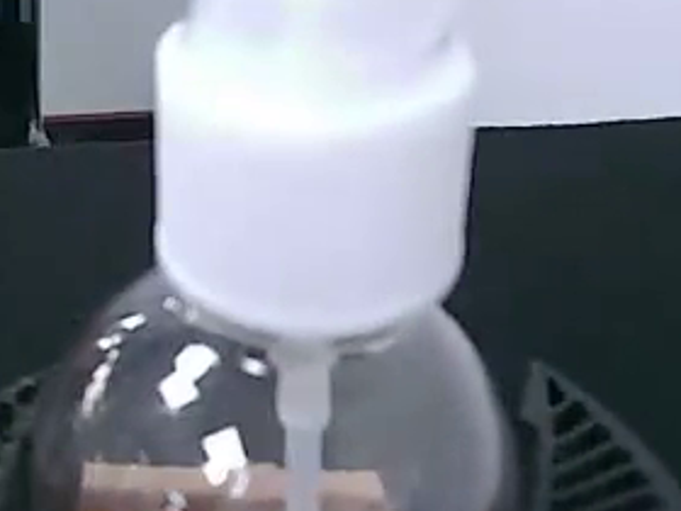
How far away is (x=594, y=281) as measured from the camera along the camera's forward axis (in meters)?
0.274

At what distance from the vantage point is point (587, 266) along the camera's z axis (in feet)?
0.912

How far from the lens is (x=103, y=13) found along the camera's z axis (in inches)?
61.75

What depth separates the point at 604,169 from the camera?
313 mm

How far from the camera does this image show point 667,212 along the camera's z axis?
0.298 metres

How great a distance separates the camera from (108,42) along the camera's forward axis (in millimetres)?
1597

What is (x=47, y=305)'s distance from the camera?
26.2cm

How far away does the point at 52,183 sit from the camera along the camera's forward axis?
0.975ft

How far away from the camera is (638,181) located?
12.14 inches
